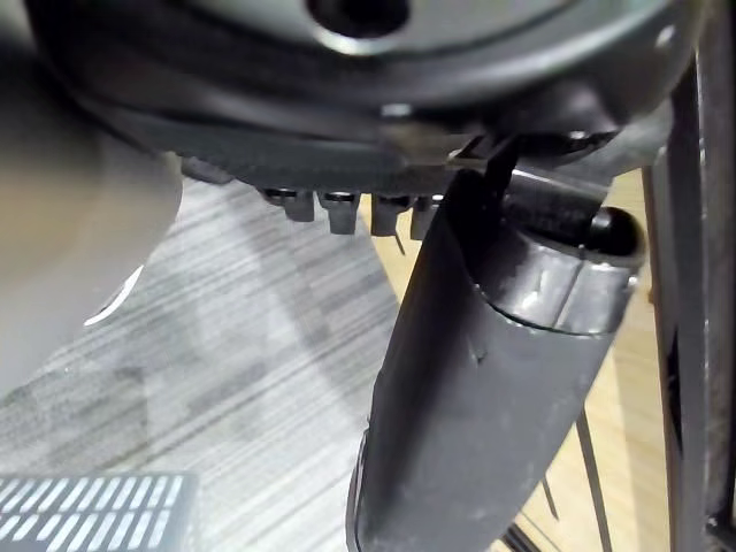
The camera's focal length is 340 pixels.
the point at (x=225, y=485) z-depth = 77.8 cm
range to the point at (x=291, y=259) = 75.9 cm
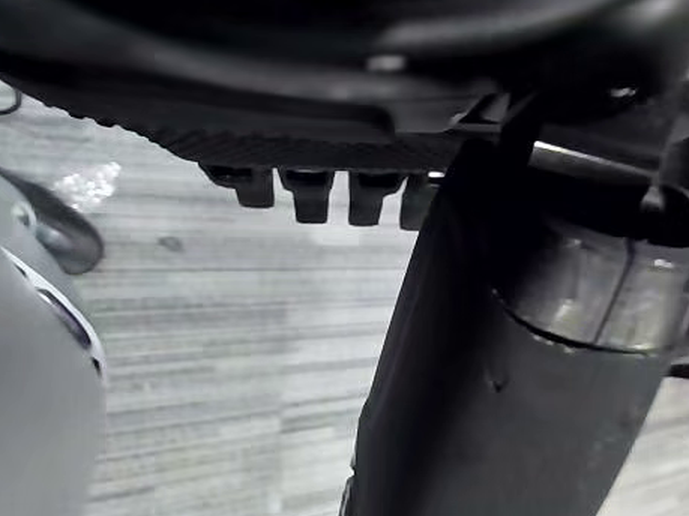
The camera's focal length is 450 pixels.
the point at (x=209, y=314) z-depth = 57.6 cm
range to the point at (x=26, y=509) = 15.6 cm
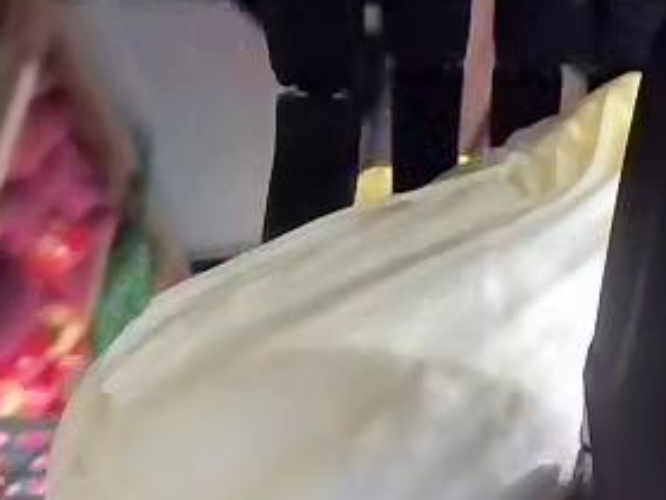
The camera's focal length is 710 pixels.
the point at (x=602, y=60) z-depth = 12.7 cm
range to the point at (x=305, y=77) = 13.3 cm
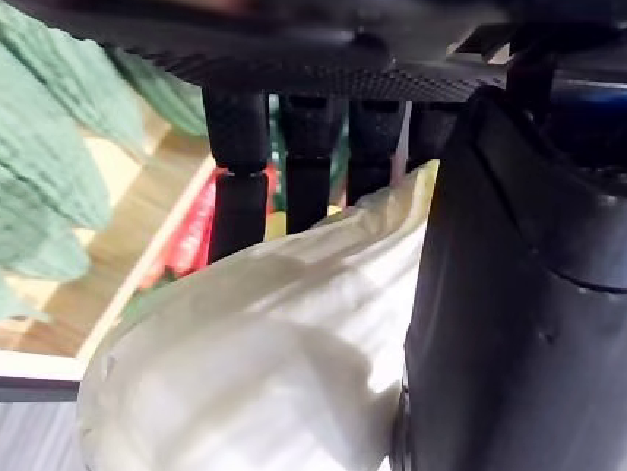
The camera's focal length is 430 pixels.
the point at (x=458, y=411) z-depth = 6.0 cm
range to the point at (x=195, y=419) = 9.3 cm
